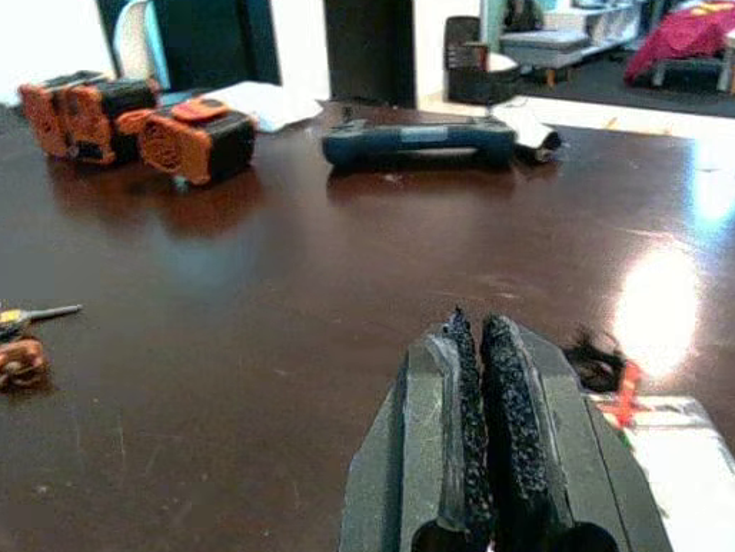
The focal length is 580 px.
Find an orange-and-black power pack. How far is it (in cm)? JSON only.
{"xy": [95, 105], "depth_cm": 58.8}
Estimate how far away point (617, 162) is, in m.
0.589
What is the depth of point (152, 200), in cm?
53.1
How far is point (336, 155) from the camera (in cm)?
57.9
